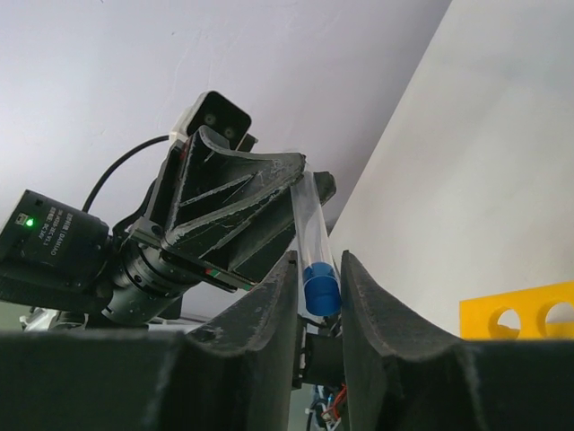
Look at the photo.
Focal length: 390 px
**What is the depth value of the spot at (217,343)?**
Around 6.9 cm.

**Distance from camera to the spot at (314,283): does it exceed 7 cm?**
Yes.

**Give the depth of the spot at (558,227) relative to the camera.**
Around 28.5 cm.

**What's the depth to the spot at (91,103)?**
Around 62.2 cm.

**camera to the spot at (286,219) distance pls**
Around 19.5 cm.

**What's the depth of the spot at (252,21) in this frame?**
Around 59.2 cm.

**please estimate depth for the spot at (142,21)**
Around 57.5 cm.

